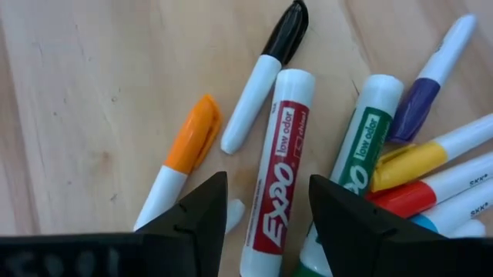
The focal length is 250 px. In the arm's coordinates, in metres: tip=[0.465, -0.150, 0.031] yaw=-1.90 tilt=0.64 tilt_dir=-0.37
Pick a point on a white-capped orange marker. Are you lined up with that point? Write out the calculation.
White-capped orange marker: at (197, 134)
Where the gripper would land if it went straight down: (271, 184)
Error right in the picture ~ -0.034 m
Error up in the picture ~ 0.022 m
Picture right, in the arm's axes = (cos(yaw), sin(yaw)) = (cos(-1.90), sin(-1.90)) = (-0.323, -0.946)
Picture up, in the arm's axes = (-sin(yaw), cos(yaw)) = (0.946, -0.323)
Move = error right * picture right + error up * picture up = -0.034 * (-0.323, -0.946) + 0.022 * (0.946, -0.323) = (0.032, 0.025) m
Target = tip + move = (0.465, -0.150) + (0.032, 0.025) = (0.497, -0.125) m
Distance to move = sqrt(0.032**2 + 0.025**2) = 0.041 m
Lined up (within 0.02 m)? 0.041 >= 0.02, so no
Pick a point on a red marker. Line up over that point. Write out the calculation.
Red marker: at (295, 83)
Where the gripper would land if it went straight down: (271, 184)
Error right in the picture ~ 0.010 m
Error up in the picture ~ 0.044 m
Picture right, in the arm's axes = (cos(yaw), sin(yaw)) = (cos(-1.90), sin(-1.90)) = (-0.323, -0.946)
Picture up, in the arm's axes = (-sin(yaw), cos(yaw)) = (0.946, -0.323)
Move = error right * picture right + error up * picture up = 0.010 * (-0.323, -0.946) + 0.044 * (0.946, -0.323) = (0.038, -0.024) m
Target = tip + move = (0.465, -0.150) + (0.038, -0.024) = (0.503, -0.174) m
Distance to move = sqrt(0.038**2 + (-0.024)**2) = 0.045 m
Lined up already (within 0.02 m)? 0.045 >= 0.02, so no
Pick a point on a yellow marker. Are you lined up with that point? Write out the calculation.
Yellow marker: at (410, 161)
Where the gripper would land if it went straight down: (271, 184)
Error right in the picture ~ 0.065 m
Error up in the picture ~ 0.011 m
Picture right, in the arm's axes = (cos(yaw), sin(yaw)) = (cos(-1.90), sin(-1.90)) = (-0.323, -0.946)
Picture up, in the arm's axes = (-sin(yaw), cos(yaw)) = (0.946, -0.323)
Move = error right * picture right + error up * picture up = 0.065 * (-0.323, -0.946) + 0.011 * (0.946, -0.323) = (-0.011, -0.065) m
Target = tip + move = (0.465, -0.150) + (-0.011, -0.065) = (0.454, -0.215) m
Distance to move = sqrt((-0.011)**2 + (-0.065)**2) = 0.066 m
Lined up (within 0.02 m)? 0.066 >= 0.02, so no
